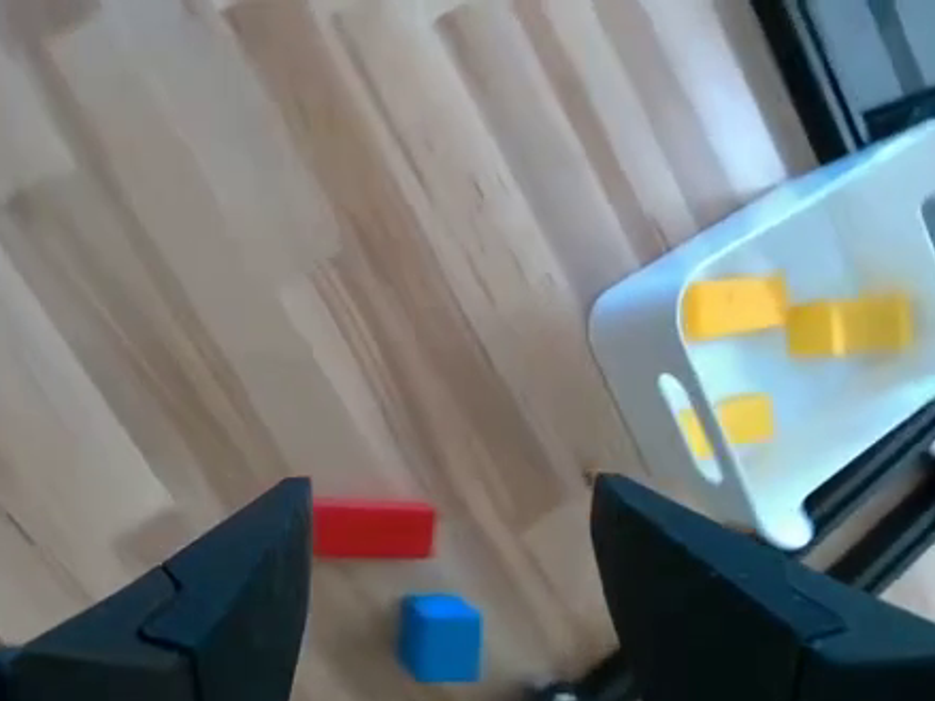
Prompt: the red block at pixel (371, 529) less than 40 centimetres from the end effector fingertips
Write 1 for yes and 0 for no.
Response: 1

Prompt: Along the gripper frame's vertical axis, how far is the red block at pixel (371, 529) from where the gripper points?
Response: The gripper should go 12.0 centimetres down.

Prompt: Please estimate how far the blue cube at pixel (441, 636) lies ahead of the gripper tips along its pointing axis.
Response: 16.2 centimetres in the pointing direction.

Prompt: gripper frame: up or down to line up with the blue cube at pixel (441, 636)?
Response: Shift down.

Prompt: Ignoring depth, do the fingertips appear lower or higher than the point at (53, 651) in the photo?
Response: In the photo, the fingertips appear higher than the point at (53, 651).

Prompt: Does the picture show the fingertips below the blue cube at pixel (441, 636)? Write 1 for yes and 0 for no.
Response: 0.

